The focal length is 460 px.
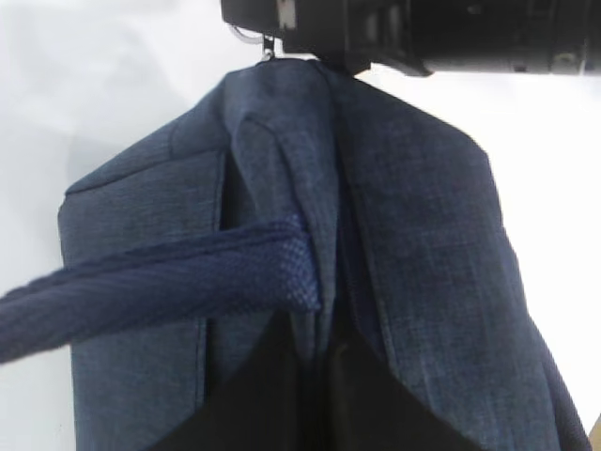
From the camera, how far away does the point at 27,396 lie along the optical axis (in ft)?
0.740

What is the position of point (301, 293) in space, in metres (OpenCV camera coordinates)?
(0.000, 0.017, 0.097)

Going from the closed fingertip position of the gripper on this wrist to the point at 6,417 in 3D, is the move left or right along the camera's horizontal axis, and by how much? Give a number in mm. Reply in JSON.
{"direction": "left", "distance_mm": 143}

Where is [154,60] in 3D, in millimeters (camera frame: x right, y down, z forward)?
(-85, -87, 272)

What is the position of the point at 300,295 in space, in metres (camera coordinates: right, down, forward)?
(0.000, 0.018, 0.097)

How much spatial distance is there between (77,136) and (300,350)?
20.8 centimetres

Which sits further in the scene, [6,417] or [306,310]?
[6,417]

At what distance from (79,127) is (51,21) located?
0.202 feet

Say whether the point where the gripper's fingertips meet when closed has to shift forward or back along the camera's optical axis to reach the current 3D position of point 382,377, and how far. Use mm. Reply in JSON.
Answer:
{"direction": "back", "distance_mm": 39}

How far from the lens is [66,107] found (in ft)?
0.819

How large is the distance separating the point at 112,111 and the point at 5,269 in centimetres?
9.7

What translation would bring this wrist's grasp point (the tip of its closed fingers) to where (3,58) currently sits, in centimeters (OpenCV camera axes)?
(-15.7, -11.4, 12.2)

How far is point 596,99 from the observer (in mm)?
436

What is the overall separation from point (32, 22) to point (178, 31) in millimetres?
78

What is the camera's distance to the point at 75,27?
0.259 m

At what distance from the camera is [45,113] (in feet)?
0.805

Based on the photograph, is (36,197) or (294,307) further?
(36,197)

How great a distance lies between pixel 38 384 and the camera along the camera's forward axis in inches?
8.95

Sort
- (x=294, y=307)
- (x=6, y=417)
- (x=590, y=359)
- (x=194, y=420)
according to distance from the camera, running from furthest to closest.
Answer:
(x=590, y=359) → (x=6, y=417) → (x=294, y=307) → (x=194, y=420)

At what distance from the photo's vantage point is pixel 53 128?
0.245 metres

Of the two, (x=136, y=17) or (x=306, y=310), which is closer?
(x=306, y=310)

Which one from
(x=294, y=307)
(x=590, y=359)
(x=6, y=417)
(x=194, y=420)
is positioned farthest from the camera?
(x=590, y=359)

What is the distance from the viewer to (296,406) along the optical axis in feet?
0.241

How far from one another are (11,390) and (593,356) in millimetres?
402

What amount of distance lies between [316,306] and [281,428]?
3.5 cm

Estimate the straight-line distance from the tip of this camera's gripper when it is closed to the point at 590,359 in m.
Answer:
0.348

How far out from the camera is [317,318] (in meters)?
0.097
